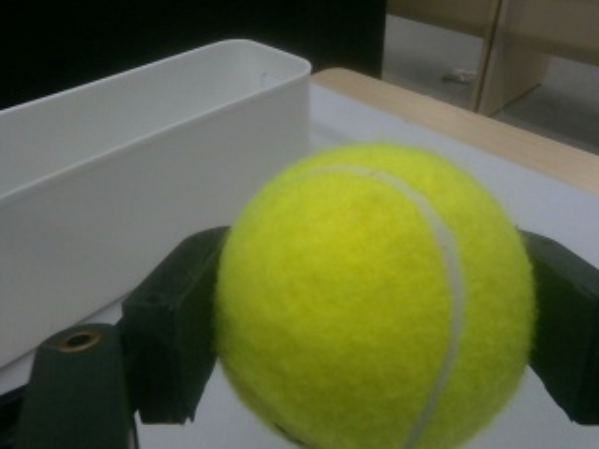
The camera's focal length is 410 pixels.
Query: For my depth test, please say which of the spot at (244, 350) and the white bin at (73, 188) is the farther object.
Result: the white bin at (73, 188)
Query: What is the distance between the camera and the spot at (584, 212)?
Result: 28.5 cm
Query: Tell me the distance from the viewpoint to the spot at (118, 289).
Result: 25.0 cm
Query: Compute the depth of the spot at (584, 311) in camera coordinates.
Result: 6.6 cm
Query: How far is the white bin at (73, 188) located from the spot at (118, 289)?
Result: 7.3 cm
Query: quick check: the spot at (85, 260) or the spot at (418, 60) closer to cam?
Result: the spot at (85, 260)
